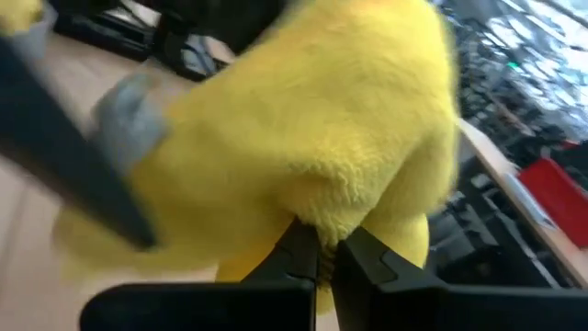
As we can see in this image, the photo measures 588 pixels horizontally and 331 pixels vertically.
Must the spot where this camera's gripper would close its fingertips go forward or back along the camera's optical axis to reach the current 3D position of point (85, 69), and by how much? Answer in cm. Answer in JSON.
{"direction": "forward", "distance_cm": 27.8}

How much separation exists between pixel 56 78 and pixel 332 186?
41.4cm

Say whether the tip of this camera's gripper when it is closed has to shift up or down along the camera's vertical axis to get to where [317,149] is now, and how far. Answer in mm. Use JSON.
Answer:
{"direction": "up", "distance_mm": 24}

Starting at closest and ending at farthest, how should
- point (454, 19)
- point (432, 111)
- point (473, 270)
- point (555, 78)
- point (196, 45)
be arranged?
point (432, 111) < point (196, 45) < point (473, 270) < point (555, 78) < point (454, 19)

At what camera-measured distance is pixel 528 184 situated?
1.413m

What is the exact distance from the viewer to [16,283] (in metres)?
0.224

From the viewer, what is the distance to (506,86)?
402.7cm

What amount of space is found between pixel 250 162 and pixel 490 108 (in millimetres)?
4961

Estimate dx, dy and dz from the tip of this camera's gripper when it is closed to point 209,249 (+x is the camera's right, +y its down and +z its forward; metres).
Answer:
(-0.044, 0.013, 0.004)

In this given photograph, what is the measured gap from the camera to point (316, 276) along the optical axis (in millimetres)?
65

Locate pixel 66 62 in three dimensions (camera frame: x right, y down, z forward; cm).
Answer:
(-29.1, -13.4, 37.5)

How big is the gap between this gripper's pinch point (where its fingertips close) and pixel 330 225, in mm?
22

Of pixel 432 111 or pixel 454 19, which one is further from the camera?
pixel 454 19

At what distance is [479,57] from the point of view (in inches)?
164.64

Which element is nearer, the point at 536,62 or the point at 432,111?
the point at 432,111

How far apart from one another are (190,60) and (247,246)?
47.1 cm

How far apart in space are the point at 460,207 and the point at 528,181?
1.136m

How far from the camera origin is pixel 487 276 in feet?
6.810

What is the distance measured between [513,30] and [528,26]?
0.166 meters

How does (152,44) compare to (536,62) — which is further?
(536,62)

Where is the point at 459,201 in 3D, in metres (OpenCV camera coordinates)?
(1.382, 0.290, 2.500)

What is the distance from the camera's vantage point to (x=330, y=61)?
0.093 metres

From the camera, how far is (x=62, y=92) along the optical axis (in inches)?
13.66

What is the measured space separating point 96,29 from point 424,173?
0.490 meters

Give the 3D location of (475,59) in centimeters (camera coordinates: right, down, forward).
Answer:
(255.9, -154.0, 421.2)

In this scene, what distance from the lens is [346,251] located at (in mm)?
73

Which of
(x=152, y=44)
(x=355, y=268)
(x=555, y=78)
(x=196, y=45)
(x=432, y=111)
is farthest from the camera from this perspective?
(x=555, y=78)
